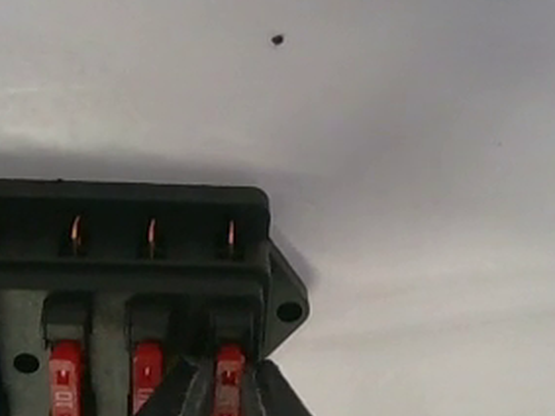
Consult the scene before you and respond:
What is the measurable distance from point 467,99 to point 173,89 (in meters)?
0.058

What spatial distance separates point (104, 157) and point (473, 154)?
7.5cm

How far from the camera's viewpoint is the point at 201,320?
5.76 inches

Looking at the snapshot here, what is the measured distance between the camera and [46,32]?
0.473 ft

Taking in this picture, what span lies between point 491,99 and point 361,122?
0.026 m

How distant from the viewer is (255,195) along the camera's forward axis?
6.16 inches

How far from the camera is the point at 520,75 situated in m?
0.155

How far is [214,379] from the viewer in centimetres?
14.2

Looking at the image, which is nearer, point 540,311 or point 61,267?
point 61,267

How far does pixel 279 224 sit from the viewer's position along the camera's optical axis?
6.54 inches

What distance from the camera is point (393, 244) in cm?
17.1

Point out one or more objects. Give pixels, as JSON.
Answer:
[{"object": "end red fuse", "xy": [228, 391]}]

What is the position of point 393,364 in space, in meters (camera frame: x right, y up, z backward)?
(0.028, -0.038, -0.186)

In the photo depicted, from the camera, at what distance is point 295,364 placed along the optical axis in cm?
18.4

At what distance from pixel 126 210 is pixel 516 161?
8.1 cm

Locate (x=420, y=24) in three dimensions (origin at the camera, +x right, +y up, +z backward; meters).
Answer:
(0.027, 0.034, -0.149)

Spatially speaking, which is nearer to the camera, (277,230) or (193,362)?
(193,362)

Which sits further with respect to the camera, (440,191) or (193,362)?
(440,191)
